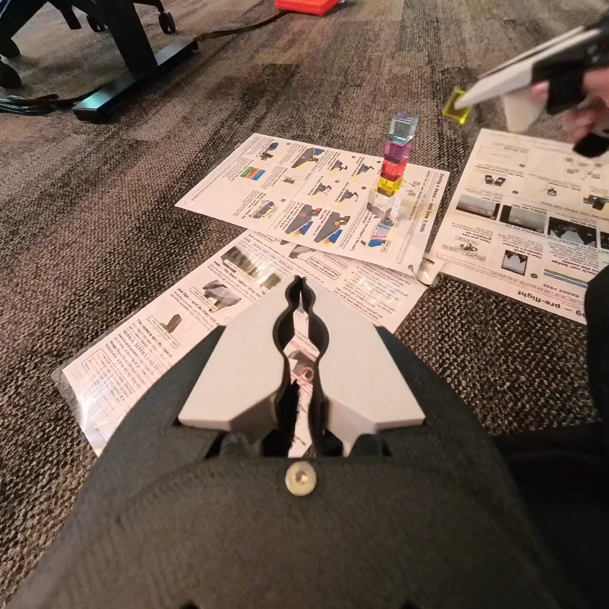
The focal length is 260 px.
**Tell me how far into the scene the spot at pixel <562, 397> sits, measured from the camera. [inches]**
approx. 10.5 in

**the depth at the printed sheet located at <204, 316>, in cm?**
approx. 34.2 cm

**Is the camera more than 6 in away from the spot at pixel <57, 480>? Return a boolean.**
true

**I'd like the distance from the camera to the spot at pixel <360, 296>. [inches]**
approx. 13.6 in

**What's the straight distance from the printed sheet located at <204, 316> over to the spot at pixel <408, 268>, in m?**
approx. 0.284 m

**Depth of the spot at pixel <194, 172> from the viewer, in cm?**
approx. 52.5 cm

